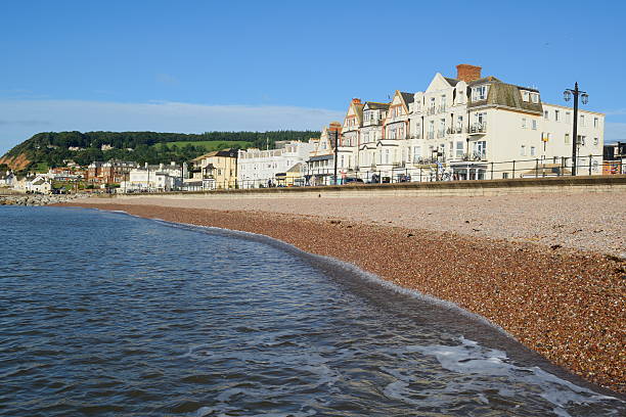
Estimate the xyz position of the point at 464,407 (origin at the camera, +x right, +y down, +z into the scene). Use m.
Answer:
(1.74, 2.27, 6.02)

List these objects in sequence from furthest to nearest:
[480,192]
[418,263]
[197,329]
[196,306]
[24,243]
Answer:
[480,192]
[24,243]
[418,263]
[196,306]
[197,329]

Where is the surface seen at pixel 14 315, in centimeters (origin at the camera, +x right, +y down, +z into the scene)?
(-579, 208, 1023)

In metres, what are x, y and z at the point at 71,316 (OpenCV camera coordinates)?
(-4.71, 2.10, 10.26)

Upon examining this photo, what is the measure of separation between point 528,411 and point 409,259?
8.67m

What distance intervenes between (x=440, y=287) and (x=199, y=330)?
5374 millimetres

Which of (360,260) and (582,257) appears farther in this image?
(360,260)

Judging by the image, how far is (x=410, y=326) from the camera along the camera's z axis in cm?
943

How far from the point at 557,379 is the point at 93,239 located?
990 inches

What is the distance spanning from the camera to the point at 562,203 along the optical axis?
21609mm

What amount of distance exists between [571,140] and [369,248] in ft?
164

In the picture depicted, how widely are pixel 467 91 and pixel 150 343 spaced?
52691 mm

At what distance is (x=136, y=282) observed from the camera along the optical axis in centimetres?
1399

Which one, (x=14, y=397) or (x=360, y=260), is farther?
(x=360, y=260)

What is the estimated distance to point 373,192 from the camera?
126ft

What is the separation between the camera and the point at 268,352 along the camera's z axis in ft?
26.4

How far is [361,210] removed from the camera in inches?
1195

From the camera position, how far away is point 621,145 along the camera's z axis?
49.2m

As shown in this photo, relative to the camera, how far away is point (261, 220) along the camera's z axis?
34.8 m

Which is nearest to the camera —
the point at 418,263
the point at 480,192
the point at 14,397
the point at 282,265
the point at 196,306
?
the point at 14,397

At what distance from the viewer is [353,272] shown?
14.9 metres

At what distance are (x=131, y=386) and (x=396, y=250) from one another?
10523 mm

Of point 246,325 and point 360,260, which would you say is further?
point 360,260
